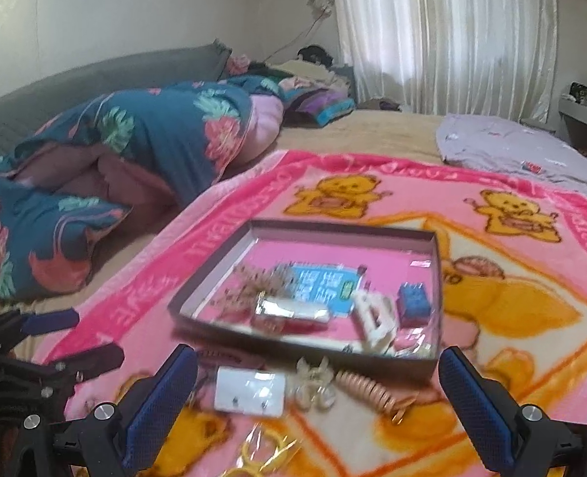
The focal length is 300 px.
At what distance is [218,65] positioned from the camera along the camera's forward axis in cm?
182.6

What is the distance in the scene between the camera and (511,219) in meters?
0.461

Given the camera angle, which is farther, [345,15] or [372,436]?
[345,15]

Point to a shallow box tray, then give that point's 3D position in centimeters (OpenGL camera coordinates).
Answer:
(204,287), at (-12.4, -6.6, -39.7)

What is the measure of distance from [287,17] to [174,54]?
1.383 meters

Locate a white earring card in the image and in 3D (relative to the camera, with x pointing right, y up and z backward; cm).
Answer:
[250, 390], at (-4.1, -13.5, -24.3)

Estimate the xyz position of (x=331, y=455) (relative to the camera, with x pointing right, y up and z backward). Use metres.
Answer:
(0.027, -0.173, -0.192)

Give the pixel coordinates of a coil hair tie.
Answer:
(367, 387)

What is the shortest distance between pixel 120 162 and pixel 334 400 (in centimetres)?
65.3

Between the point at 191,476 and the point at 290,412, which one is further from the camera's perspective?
the point at 290,412

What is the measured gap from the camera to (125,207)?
0.579m

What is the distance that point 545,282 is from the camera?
31.0 centimetres

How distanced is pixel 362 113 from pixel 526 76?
5.991 ft

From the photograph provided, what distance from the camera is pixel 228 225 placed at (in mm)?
574

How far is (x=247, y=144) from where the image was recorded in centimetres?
83.3

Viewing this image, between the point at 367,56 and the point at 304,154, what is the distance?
2.173 metres

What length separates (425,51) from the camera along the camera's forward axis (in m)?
2.034

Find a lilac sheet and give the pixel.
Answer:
(540, 161)

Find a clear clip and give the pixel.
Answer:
(316,382)

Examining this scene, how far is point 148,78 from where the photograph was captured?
4.462 ft

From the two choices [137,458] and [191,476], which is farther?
[191,476]

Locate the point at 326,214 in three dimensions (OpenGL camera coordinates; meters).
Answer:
(0.060, 0.044, -0.551)
